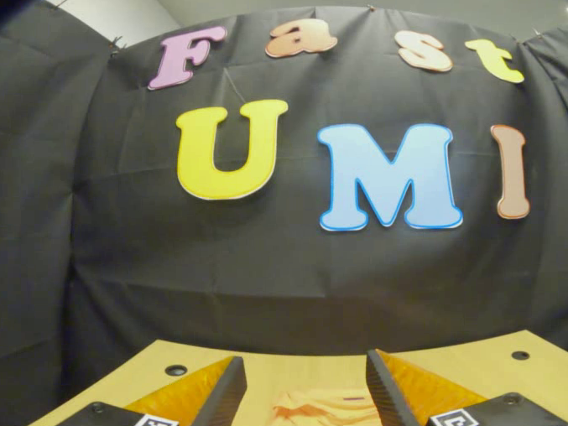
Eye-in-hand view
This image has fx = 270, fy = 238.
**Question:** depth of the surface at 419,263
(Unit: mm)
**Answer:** about 601 millimetres

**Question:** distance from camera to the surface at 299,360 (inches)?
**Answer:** about 22.8 inches

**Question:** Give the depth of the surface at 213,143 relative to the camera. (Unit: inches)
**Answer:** about 27.2 inches

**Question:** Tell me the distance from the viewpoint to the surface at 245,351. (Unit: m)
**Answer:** about 0.635 metres

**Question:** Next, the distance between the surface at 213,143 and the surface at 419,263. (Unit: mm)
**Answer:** about 647 millimetres

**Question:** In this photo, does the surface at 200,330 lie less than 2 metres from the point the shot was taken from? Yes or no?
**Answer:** yes

